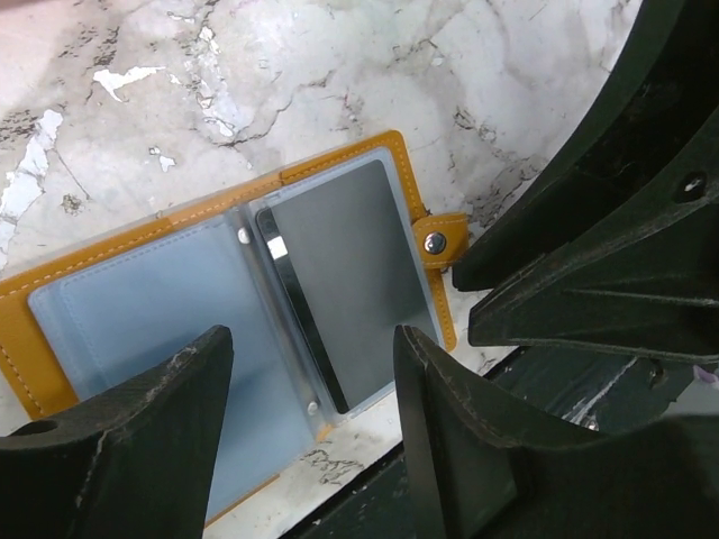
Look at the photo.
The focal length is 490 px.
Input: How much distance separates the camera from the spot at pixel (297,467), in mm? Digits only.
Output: 193
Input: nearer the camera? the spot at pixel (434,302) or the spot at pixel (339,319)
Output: spot at pixel (339,319)
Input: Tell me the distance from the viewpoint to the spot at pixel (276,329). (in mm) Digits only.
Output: 172
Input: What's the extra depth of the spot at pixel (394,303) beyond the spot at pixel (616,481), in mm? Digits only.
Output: 156
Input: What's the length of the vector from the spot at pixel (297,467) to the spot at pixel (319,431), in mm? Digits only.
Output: 19
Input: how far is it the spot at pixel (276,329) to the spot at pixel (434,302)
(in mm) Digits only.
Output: 78
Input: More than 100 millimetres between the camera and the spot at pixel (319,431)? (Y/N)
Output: Y
